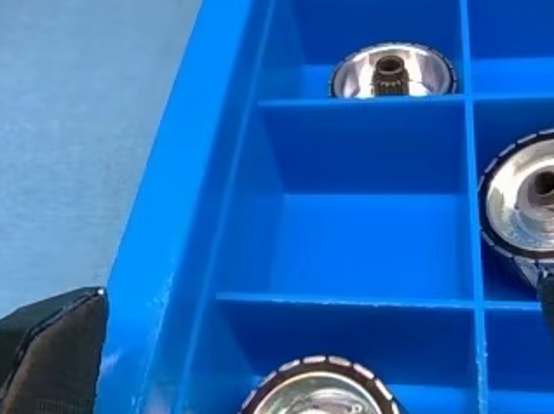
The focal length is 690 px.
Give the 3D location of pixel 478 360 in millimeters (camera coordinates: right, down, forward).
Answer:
(41, 31, 139)

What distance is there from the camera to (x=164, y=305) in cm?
13.1

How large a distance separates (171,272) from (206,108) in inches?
1.80

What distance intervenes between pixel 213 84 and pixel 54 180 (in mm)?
170

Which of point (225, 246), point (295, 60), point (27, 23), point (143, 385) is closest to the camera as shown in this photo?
point (143, 385)

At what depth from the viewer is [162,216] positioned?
0.14 meters

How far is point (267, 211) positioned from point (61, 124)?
18.3 centimetres

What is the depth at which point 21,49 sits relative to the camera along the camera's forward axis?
1.272ft

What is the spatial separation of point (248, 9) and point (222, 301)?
0.08 m

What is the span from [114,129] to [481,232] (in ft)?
0.68

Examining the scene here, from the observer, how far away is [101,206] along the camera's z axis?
0.30 metres

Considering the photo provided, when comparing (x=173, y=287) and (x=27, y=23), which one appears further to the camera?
(x=27, y=23)

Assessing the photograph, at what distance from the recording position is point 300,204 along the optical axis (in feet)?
0.68

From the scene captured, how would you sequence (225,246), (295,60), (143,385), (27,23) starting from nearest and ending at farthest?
(143,385) → (225,246) → (295,60) → (27,23)

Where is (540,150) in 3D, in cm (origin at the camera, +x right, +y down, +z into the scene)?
(6.7, -1.4, 17.6)

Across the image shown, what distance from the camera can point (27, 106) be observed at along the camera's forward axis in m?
0.35

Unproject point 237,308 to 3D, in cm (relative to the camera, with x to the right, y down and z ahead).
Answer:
(-0.9, 2.3, 15.2)

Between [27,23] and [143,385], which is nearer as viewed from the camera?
[143,385]

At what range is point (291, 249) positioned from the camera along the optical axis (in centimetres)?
19.8

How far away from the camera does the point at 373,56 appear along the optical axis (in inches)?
8.18

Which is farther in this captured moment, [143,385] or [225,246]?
[225,246]

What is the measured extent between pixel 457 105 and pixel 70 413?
12.8 cm

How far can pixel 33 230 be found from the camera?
295 mm
